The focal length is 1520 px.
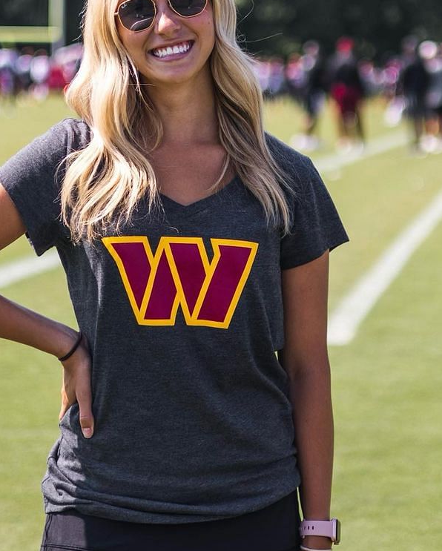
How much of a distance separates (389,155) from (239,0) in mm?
38077

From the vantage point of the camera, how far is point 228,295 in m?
2.49

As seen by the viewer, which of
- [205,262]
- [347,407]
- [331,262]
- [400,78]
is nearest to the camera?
[205,262]

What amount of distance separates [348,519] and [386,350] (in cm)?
315

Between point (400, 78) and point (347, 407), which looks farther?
point (400, 78)

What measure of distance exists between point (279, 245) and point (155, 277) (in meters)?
0.23

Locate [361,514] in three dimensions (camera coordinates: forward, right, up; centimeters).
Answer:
(533, 49, -83)

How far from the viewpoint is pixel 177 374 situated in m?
2.49

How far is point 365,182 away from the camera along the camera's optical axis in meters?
19.6

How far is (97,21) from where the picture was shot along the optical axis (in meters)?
2.64

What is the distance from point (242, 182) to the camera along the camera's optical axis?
256 cm

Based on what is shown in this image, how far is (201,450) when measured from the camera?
8.22ft

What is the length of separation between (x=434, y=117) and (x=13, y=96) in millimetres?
23647

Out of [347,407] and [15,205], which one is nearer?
[15,205]

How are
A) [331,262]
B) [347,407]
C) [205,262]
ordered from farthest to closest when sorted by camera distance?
[331,262] → [347,407] → [205,262]

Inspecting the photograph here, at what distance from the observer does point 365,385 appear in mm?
7412

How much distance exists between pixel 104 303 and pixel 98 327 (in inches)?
1.7

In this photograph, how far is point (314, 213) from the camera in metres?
2.64

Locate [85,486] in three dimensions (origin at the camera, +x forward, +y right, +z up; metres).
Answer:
(2.54, -0.22, -0.35)

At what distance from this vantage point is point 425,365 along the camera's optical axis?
7.98 metres

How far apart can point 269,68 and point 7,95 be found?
1949 centimetres

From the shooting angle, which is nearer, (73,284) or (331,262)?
(73,284)

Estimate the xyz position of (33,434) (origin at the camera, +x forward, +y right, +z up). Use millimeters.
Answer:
(6262, -767, -647)
